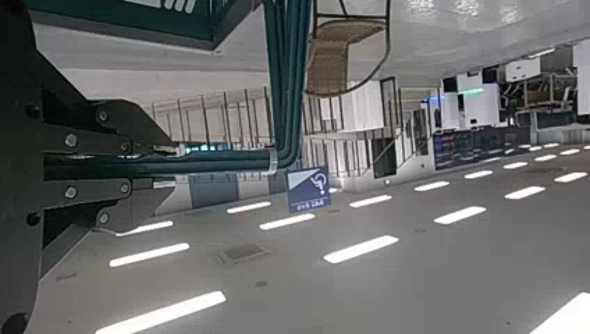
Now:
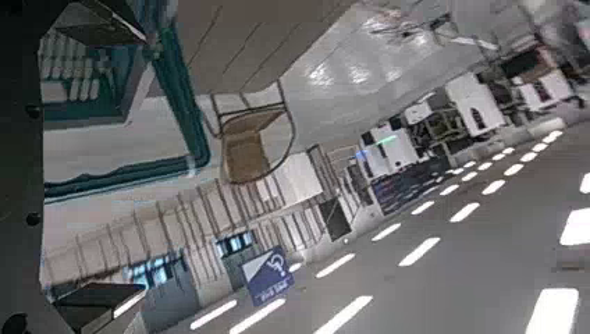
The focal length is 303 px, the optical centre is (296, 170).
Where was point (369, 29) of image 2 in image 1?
out of view
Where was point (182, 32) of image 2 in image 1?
out of view
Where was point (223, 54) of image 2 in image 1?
out of view
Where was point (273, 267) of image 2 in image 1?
[315, 184]
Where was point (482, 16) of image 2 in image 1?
out of view
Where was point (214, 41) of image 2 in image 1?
out of view
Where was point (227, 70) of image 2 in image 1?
out of view
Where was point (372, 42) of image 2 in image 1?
out of view
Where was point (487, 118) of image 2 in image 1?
out of view
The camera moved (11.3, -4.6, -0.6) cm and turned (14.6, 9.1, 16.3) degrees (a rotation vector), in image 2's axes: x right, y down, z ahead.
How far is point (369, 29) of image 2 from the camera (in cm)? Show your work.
In image 1: out of view, so can't triangulate
Depth by eye ≈ 239.1 cm
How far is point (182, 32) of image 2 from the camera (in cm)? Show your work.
In image 1: out of view, so can't triangulate
Depth by eye ≈ 48.9 cm
